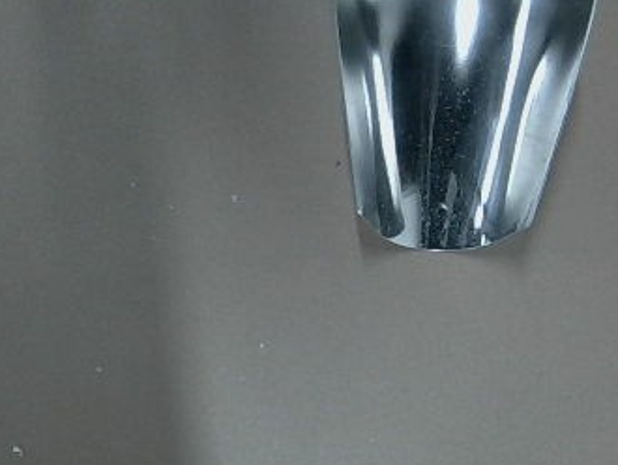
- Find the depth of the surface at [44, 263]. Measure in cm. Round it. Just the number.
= 37
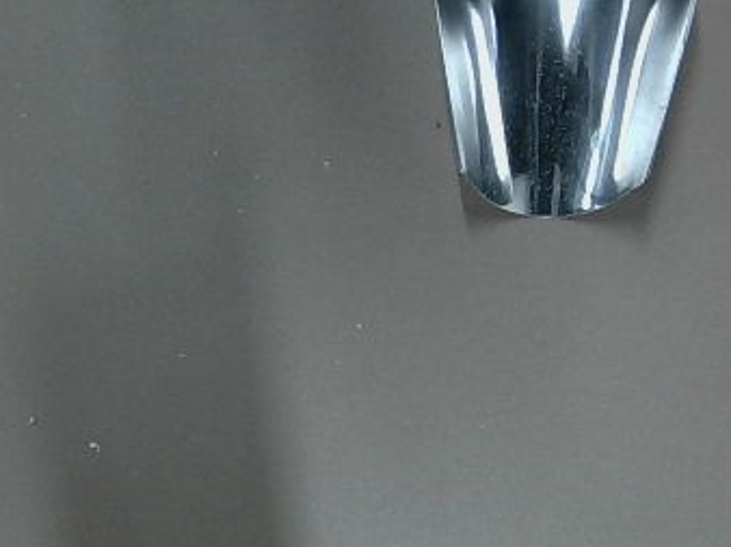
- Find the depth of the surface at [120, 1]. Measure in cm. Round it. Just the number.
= 40
